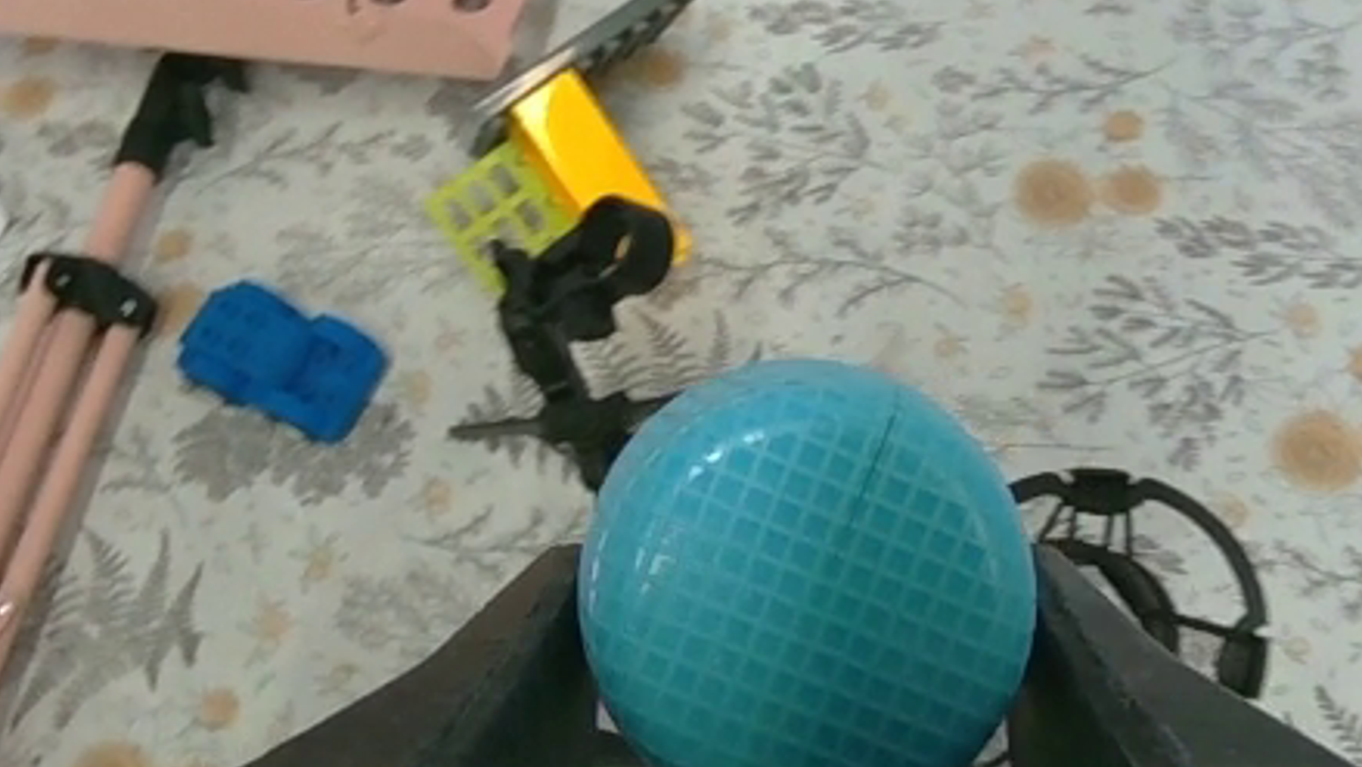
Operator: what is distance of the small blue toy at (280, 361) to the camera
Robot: ~63.8 centimetres
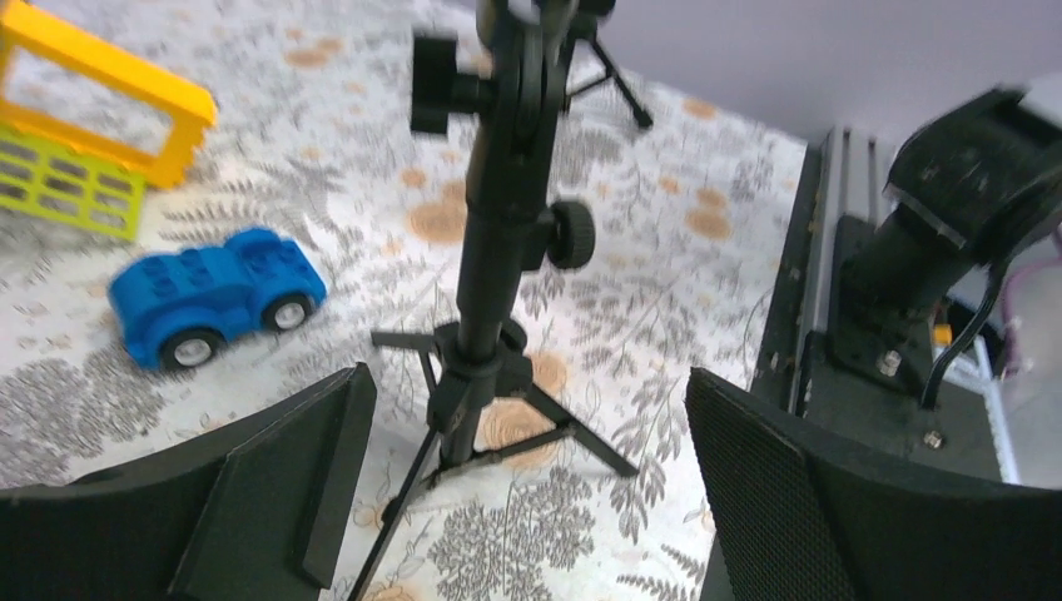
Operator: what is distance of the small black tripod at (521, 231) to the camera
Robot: ~14.2 centimetres
